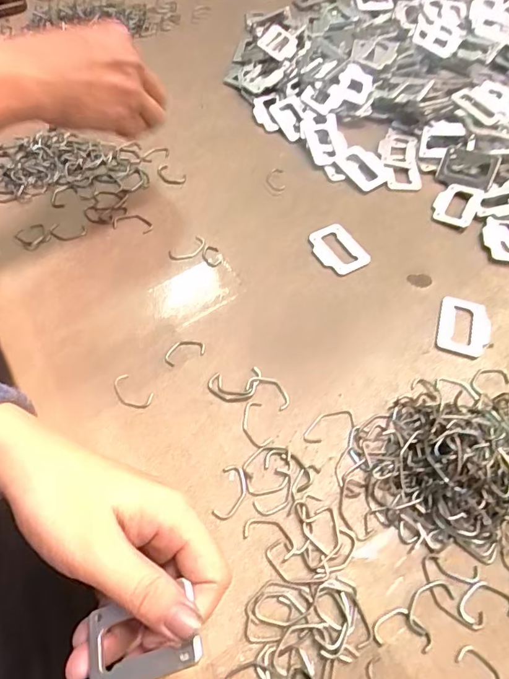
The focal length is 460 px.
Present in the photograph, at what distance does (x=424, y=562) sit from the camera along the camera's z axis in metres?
0.28

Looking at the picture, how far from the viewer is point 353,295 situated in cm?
38.3

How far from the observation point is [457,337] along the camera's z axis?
1.180ft

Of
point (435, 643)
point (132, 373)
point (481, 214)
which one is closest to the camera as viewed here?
point (435, 643)

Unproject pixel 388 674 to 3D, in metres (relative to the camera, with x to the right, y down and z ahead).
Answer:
(0.072, 0.181, 0.247)

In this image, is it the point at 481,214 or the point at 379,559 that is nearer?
the point at 379,559

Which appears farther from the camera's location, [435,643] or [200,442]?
[200,442]

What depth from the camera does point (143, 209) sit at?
42.9 centimetres

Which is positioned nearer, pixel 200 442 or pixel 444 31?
pixel 200 442

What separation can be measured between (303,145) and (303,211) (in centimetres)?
9.6

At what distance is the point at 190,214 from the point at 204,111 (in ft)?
0.56

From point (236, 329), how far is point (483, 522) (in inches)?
8.33

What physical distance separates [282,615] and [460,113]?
19.74 inches

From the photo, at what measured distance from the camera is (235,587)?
26.7cm

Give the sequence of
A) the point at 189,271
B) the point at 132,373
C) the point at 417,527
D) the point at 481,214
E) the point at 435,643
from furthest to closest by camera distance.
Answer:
1. the point at 481,214
2. the point at 189,271
3. the point at 132,373
4. the point at 417,527
5. the point at 435,643

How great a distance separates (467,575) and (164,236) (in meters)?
0.34

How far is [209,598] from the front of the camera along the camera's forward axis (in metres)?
0.20

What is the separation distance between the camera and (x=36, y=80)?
0.31 meters

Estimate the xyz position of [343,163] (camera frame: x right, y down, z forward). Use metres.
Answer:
(0.091, -0.179, 0.465)

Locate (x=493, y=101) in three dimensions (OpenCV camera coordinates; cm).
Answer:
(26.0, -25.8, 49.6)

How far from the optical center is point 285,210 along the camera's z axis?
0.44m

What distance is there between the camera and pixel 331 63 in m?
0.51

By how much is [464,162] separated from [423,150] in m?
0.04
